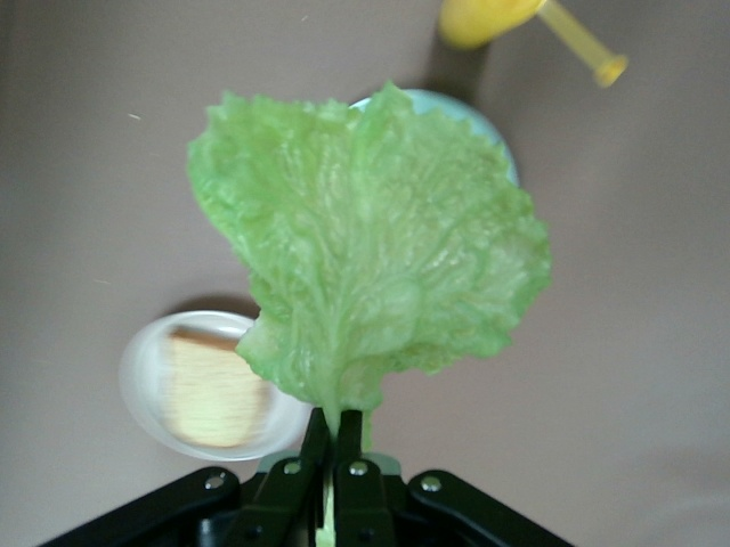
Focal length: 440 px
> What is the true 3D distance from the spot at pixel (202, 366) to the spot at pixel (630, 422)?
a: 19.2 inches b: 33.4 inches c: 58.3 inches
a
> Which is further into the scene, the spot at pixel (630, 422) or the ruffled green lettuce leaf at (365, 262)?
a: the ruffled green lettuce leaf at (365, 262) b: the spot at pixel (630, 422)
b
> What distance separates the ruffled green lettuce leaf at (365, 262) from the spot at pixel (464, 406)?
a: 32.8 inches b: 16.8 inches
b
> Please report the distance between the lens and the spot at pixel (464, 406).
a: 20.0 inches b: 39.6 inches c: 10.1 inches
a
